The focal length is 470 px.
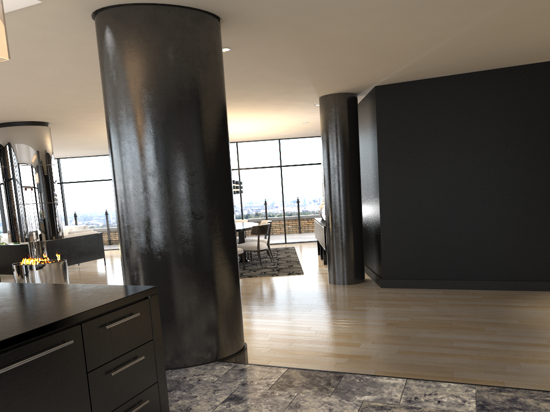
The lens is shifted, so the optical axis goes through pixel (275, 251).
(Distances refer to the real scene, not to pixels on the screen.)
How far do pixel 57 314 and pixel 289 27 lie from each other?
9.88ft

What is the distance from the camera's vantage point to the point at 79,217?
1381cm

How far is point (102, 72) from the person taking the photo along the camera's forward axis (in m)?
3.27

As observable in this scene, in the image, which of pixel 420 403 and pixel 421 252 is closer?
pixel 420 403

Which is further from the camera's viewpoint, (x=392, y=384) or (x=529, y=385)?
(x=529, y=385)

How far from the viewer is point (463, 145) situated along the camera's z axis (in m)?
5.98

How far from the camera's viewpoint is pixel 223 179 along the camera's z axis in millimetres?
3518

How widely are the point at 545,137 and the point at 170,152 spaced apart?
15.2 ft

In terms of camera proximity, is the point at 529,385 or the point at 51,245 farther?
the point at 51,245

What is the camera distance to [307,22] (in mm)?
3693

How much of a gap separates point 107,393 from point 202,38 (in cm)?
251

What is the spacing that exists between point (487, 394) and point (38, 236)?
691 centimetres

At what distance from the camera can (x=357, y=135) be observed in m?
6.82

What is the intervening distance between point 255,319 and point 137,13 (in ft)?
11.1

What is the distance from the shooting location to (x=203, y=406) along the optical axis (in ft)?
9.22

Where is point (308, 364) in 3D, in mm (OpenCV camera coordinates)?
(276, 946, 3961)

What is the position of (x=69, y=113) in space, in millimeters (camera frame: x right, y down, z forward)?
(-2978, -1989, 6855)

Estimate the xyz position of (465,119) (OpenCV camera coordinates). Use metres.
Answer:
(2.38, -1.65, 5.92)

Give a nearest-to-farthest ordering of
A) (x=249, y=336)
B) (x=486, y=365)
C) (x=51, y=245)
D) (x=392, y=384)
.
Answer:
(x=392, y=384) → (x=486, y=365) → (x=249, y=336) → (x=51, y=245)

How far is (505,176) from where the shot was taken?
5845mm

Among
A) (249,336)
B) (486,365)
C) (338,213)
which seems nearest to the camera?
(486,365)

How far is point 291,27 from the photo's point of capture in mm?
3781

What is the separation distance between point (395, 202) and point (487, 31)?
8.38 ft
